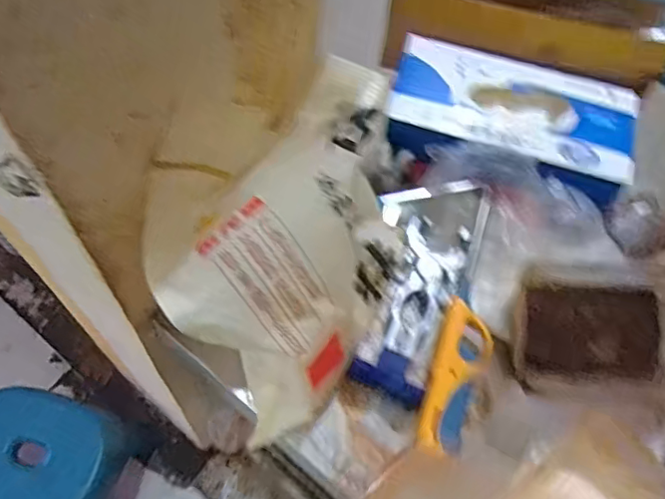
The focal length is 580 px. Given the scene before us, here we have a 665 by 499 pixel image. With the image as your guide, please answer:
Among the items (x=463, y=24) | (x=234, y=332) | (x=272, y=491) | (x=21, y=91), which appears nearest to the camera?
(x=21, y=91)

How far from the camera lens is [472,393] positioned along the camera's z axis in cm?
52.5

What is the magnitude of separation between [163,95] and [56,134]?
0.259ft

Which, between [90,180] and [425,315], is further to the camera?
[425,315]

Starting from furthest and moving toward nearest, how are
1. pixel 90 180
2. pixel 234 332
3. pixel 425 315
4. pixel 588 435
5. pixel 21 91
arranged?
pixel 425 315 > pixel 588 435 > pixel 234 332 > pixel 90 180 > pixel 21 91

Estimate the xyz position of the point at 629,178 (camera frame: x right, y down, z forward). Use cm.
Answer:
(27.9, -6.7, 56.8)

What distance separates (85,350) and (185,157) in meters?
1.001

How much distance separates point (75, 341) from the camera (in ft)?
4.069

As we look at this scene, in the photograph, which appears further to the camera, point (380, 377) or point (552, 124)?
point (552, 124)

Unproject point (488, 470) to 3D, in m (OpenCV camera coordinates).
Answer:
(0.129, 0.185, 0.495)

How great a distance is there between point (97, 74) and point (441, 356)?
1.165 feet

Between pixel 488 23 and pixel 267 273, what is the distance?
1.425 feet

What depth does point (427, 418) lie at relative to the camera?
491 mm

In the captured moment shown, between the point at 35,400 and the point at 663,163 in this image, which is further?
the point at 35,400

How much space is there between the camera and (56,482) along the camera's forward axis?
1.034 meters

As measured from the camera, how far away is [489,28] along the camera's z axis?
0.660 m

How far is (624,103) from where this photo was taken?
1.983ft

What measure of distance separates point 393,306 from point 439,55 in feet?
0.900

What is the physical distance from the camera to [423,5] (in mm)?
644

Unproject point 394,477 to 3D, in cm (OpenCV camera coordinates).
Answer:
(5.1, 19.0, 48.9)

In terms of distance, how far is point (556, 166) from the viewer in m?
0.565

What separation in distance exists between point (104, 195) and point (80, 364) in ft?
3.385

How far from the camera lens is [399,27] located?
0.649m
